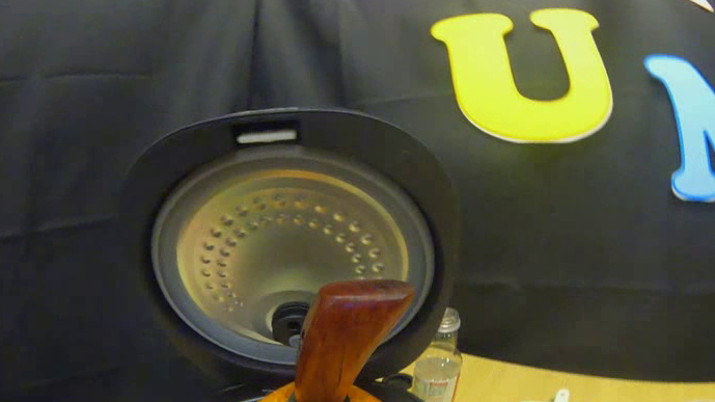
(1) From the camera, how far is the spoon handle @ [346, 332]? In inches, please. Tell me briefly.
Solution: Around 3.6 inches.
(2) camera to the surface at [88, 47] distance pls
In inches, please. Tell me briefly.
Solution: Depth: 20.7 inches.
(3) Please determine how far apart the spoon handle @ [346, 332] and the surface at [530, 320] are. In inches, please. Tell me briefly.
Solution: 23.6 inches
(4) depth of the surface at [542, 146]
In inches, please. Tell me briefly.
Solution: It's roughly 20.8 inches from the lens.
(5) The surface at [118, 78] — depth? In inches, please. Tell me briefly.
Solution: Roughly 23.7 inches from the viewpoint.
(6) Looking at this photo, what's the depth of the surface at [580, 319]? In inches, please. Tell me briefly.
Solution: Maybe 18.7 inches.
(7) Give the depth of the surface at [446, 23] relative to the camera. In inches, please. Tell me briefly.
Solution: Estimated at 23.7 inches.
